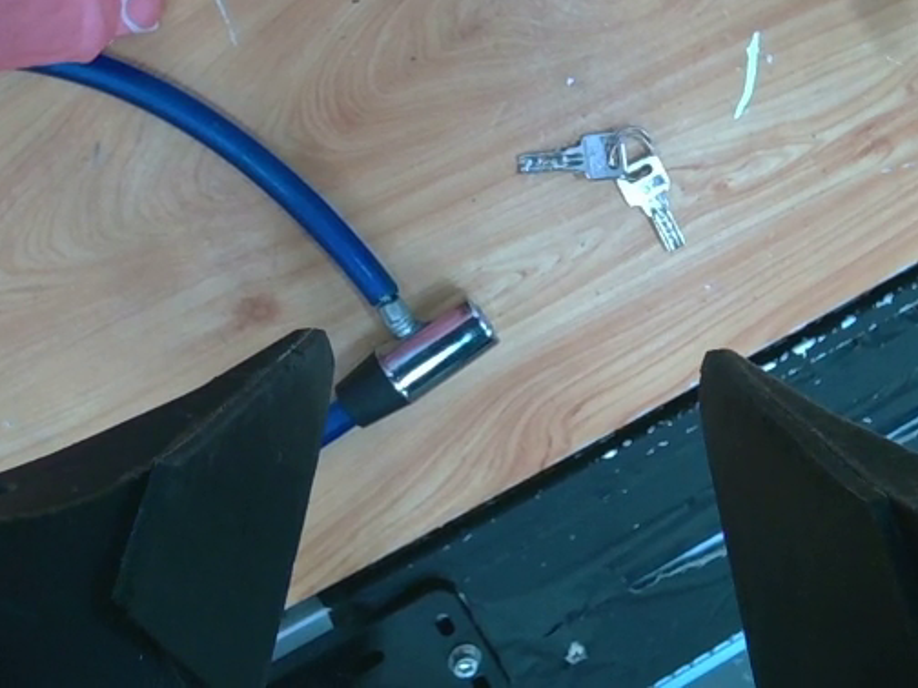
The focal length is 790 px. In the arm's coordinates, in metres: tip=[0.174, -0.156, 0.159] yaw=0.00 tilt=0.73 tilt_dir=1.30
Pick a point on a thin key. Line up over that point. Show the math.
Thin key: at (580, 159)
Spot straight below the gripper: (425, 236)
Error right in the image ≈ 0.058 m
Error up in the image ≈ 0.030 m
Image right, in the arm's axes = (cos(yaw), sin(yaw)) = (cos(0.00), sin(0.00)) = (1.000, 0.000)
Image up, in the arm's axes = (-sin(yaw), cos(yaw)) = (0.000, 1.000)
Move = error right · image right + error up · image up = 0.058 · (1.000, 0.000) + 0.030 · (0.000, 1.000) = (0.058, 0.030) m
Goal = tip + move = (0.174, -0.156) + (0.058, 0.030) = (0.232, -0.126) m
Length of the move = √(0.058² + 0.030²) = 0.065 m
Already lined up (within 0.02 m)? 0.065 ≥ 0.02, so no
